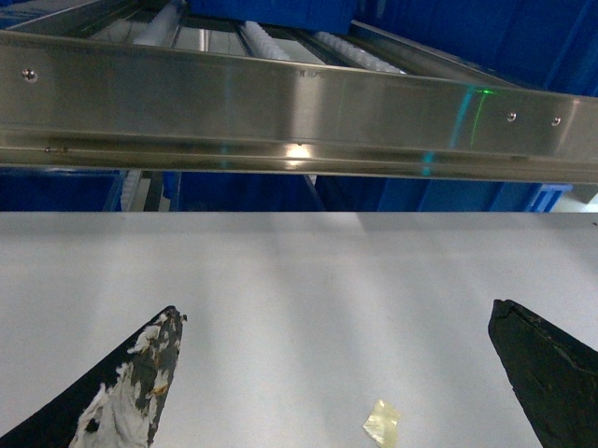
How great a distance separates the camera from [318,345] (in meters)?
0.32

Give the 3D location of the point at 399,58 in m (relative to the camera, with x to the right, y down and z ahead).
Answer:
(0.151, -0.291, 0.615)

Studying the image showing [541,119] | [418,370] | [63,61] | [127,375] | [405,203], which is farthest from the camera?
[405,203]

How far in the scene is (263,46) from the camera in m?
0.52

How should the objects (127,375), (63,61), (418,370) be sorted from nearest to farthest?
(127,375)
(63,61)
(418,370)

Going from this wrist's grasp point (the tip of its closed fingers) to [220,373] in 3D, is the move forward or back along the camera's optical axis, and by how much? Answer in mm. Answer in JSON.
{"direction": "forward", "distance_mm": 190}

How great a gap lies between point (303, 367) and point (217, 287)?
10.8 centimetres

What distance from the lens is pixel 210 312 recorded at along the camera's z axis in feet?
1.08

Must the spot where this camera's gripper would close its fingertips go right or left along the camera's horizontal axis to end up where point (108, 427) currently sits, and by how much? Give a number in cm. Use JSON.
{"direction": "left", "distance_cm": 4.5}

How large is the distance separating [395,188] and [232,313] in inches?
20.66

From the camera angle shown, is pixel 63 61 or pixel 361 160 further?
pixel 361 160

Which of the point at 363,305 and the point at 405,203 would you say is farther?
the point at 405,203

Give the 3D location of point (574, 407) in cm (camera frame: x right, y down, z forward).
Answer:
(5.4, 3.5, 7.6)

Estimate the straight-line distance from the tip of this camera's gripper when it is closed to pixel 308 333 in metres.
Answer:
0.24

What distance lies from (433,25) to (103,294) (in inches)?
25.39

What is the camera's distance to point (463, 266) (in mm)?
431

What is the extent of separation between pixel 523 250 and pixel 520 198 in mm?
473

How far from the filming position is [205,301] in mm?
336

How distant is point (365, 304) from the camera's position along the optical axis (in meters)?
0.36

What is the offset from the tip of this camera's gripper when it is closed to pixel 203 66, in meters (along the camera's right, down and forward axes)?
(-0.086, -0.150, 0.182)

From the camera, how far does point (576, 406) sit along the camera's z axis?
7.6 cm

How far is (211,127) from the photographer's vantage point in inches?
12.33

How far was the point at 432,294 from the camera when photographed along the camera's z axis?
0.39 m

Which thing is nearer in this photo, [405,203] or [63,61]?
[63,61]

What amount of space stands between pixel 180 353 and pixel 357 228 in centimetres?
23.9

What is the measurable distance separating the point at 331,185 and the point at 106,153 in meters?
0.62

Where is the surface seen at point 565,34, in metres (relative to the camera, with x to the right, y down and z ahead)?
(0.274, -0.214, 0.397)
